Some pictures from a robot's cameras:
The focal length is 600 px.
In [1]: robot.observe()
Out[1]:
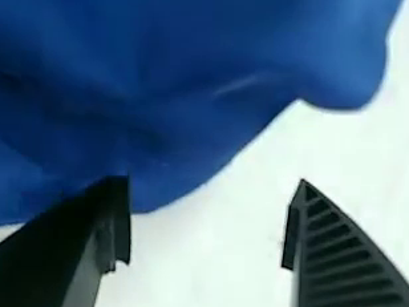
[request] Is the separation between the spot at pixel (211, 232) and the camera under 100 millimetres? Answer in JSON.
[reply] {"estimate": false}
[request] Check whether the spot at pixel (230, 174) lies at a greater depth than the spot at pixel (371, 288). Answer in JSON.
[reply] {"estimate": true}
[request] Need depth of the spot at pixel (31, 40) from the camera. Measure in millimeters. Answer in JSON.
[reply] {"estimate_mm": 125}
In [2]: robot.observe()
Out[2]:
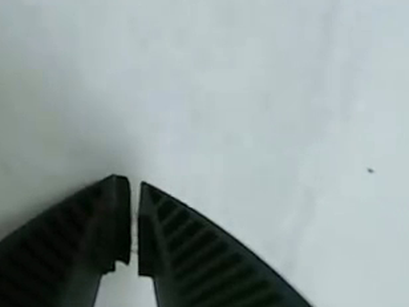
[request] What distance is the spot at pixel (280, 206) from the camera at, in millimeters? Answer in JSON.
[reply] {"estimate_mm": 137}
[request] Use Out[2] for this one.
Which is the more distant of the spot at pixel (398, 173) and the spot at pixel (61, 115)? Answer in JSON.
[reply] {"estimate": "spot at pixel (398, 173)"}
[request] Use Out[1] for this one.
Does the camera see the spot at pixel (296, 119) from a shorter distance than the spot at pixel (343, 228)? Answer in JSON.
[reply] {"estimate": false}
